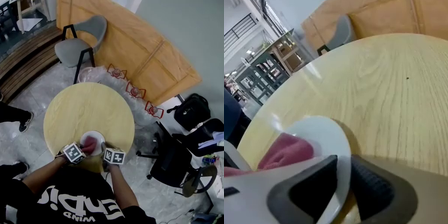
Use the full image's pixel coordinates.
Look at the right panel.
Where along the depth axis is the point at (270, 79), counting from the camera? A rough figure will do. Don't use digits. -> Two hundred twenty-five centimetres.
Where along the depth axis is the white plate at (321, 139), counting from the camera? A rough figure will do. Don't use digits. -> Fifteen centimetres.
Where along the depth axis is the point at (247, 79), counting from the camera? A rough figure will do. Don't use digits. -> One hundred ninety-eight centimetres.
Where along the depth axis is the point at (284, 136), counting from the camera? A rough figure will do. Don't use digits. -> Fifteen centimetres.
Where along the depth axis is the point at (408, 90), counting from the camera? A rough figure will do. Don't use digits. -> Thirteen centimetres.
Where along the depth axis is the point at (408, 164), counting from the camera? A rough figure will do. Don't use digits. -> Nine centimetres.
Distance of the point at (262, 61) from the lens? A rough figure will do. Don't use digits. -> One hundred ninety-six centimetres.
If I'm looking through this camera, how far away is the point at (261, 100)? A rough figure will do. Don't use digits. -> Two hundred thirty-two centimetres.
